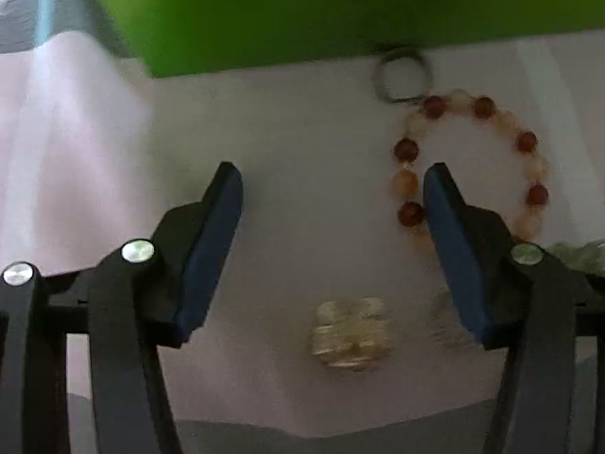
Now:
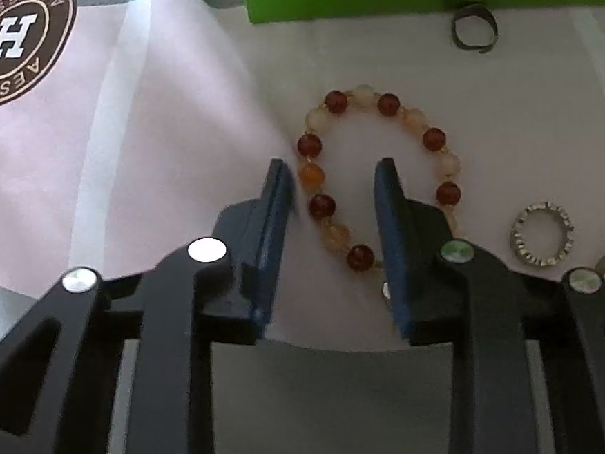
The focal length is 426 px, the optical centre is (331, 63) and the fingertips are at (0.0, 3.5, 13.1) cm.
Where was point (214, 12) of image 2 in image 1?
[117, 64]
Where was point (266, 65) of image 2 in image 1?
[166, 129]
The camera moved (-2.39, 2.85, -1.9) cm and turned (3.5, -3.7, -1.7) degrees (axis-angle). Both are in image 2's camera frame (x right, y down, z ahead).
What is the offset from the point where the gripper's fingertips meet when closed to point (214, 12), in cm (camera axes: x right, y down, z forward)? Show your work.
In image 1: (117, 64)
Lens distortion: large, but it has little effect on this depth
Without the rotation = (117, 64) rotated by (-3.5, 3.7, 1.7) degrees = (150, 84)
Disparity in y = 84 - 12 = 72 px
Pixels from centre = 84 - 63 = 21 px
Depth = (focal length * move down - pixels from centre * move ahead) / disparity = (426 * 2.85 - 21 * (-1.9)) / 72 = (1214.1 - (-39.9)) / 72 = 1254 / 72 = 17.4 cm
Right of the camera = (x - centre x) * depth / focal length = (214 - 331) * 17.4 / 426 = -4.8 cm
Down from the camera = (y - centre y) * depth / focal length = (12 - 63) * 17.4 / 426 = -2.1 cm
Offset = (right, down, depth) - fingertips = (-4.8, -2.1, 17.4) - (0.0, 3.5, 13.1) = (-4.8, -5.6, 4.3) cm
Between the fingers? no
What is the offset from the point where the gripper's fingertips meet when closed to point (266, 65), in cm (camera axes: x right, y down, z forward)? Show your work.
In image 1: (166, 129)
Lens distortion: small
Without the rotation = (166, 129) rotated by (-3.5, 3.7, 1.7) degrees = (193, 150)
Disparity in y = 150 - 65 = 85 px
Pixels from centre = 150 - 63 = 87 px
Depth = (focal length * move down - pixels from centre * move ahead) / disparity = (426 * 2.85 - 87 * (-1.9)) / 85 = (1214.1 - (-165.3)) / 85 = 1379.4 / 85 = 16.2 cm
Right of the camera = (x - centre x) * depth / focal length = (266 - 331) * 16.2 / 426 = -2.5 cm
Down from the camera = (y - centre y) * depth / focal length = (65 - 63) * 16.2 / 426 = 0.1 cm
Offset = (right, down, depth) - fingertips = (-2.5, 0.1, 16.2) - (0.0, 3.5, 13.1) = (-2.5, -3.4, 3.1) cm
Between the fingers? no
